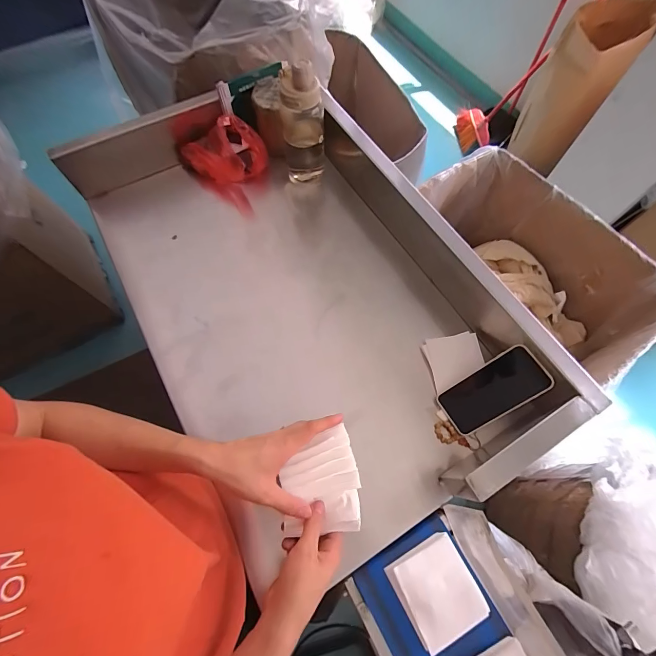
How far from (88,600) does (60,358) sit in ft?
4.689

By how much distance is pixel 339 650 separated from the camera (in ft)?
3.548

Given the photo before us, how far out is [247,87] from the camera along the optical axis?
0.680 m

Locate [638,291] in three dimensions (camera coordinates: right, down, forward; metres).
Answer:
(0.723, -0.084, 0.774)

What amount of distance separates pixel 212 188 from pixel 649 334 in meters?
0.976

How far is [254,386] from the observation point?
21.57 inches

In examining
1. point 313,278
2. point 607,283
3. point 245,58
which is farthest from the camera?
point 607,283

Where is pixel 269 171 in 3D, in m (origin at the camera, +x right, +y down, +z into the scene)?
(-0.128, -0.343, 0.735)

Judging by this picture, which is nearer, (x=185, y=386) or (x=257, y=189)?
(x=185, y=386)

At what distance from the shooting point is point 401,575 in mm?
428

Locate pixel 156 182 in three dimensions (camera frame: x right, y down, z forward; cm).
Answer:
(-36.4, -30.7, 71.3)

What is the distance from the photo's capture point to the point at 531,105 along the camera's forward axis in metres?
1.537

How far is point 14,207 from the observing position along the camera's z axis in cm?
98.1

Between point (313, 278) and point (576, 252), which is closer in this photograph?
point (313, 278)

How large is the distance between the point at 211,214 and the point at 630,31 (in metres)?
1.785

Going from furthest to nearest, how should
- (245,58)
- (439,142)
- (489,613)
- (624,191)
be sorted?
(439,142) → (624,191) → (245,58) → (489,613)

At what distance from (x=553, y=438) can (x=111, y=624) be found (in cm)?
47.7

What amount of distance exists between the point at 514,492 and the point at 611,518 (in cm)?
53.3

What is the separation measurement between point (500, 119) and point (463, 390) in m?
1.696

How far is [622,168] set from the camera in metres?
1.261

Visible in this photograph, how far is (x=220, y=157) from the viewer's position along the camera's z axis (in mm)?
690

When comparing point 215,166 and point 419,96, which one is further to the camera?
point 419,96

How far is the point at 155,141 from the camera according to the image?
65.3 cm
